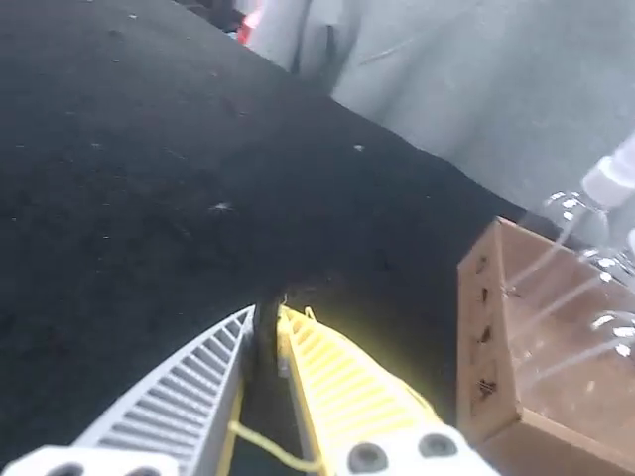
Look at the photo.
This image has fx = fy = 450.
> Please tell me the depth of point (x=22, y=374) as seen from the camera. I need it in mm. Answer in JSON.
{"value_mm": 178}
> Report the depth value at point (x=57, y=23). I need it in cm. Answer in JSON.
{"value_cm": 34.4}
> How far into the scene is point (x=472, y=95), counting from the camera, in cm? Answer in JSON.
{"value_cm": 60.1}
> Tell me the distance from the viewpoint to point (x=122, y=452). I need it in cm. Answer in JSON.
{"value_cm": 7.6}
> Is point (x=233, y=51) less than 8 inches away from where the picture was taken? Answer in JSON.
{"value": false}
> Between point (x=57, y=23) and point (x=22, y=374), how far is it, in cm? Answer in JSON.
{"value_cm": 28.3}
